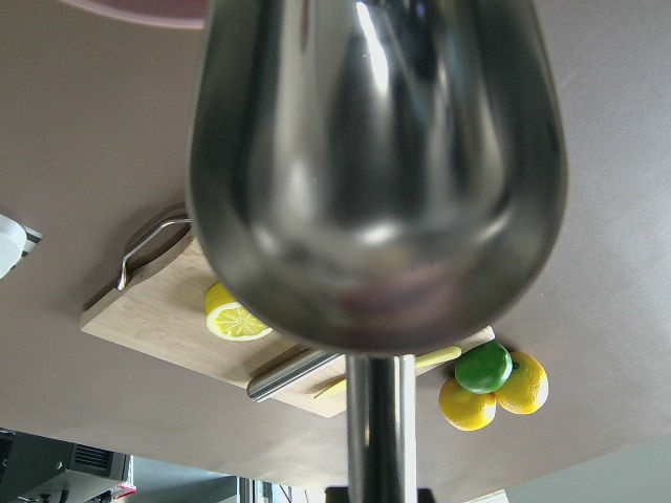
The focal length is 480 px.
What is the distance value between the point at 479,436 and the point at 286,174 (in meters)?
0.80

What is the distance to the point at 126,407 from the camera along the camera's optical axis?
55.7 cm

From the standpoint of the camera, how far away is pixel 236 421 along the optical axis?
0.63m

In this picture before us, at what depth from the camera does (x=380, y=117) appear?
0.10 meters

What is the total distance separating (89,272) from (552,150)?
1.197 feet

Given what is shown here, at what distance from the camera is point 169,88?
0.28 metres

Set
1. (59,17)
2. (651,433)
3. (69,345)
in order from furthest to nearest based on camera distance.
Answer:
(651,433)
(69,345)
(59,17)

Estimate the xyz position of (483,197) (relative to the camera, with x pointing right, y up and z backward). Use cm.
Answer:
(3.3, 1.2, -10.8)

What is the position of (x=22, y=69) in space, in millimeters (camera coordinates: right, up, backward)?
(-170, 98, -261)

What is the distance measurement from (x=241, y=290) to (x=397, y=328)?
0.125 feet

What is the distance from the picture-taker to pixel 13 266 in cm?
34.9

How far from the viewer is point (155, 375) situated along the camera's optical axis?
1.687ft

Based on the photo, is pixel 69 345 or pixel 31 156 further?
pixel 69 345

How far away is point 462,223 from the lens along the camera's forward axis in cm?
10.5

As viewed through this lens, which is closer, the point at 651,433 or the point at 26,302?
the point at 26,302

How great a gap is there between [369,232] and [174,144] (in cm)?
24.4

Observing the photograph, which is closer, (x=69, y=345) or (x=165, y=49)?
(x=165, y=49)

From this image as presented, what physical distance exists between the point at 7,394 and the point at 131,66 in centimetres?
41.3

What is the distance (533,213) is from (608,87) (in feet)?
0.86

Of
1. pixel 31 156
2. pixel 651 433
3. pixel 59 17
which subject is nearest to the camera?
pixel 59 17

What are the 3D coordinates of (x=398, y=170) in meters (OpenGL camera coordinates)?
(0.013, 0.017, -0.101)

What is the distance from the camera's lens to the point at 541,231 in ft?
0.39

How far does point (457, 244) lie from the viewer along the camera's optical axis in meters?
0.10
